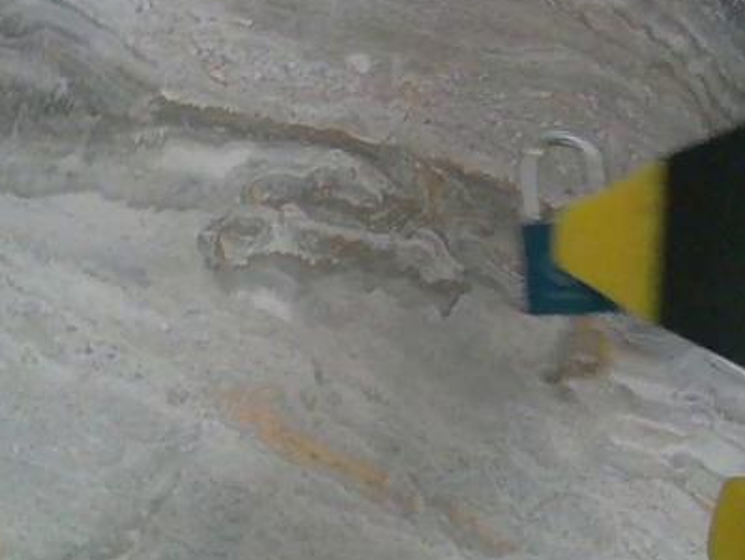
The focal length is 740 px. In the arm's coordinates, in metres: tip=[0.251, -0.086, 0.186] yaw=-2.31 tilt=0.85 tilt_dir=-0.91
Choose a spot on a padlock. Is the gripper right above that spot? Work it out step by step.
Padlock: at (556, 293)
Spot straight below the gripper: (256, 532)
Gap right in the image ≈ 0.068 m
Gap up in the image ≈ 0.057 m
Image right, in the arm's axes = (cos(yaw), sin(yaw)) = (cos(-2.31), sin(-2.31)) = (-0.674, -0.739)
Image up, in the arm's axes = (-sin(yaw), cos(yaw)) = (0.739, -0.674)
Move = gap right × image right + gap up × image up = 0.068 × (-0.674, -0.739) + 0.057 × (0.739, -0.674) = (-0.004, -0.089) m
Goal = tip + move = (0.251, -0.086) + (-0.004, -0.089) = (0.247, -0.175) m
Length of the move = √((-0.004)² + (-0.089)²) = 0.089 m
Lined up (within 0.02 m)? 0.089 ≥ 0.02, so no
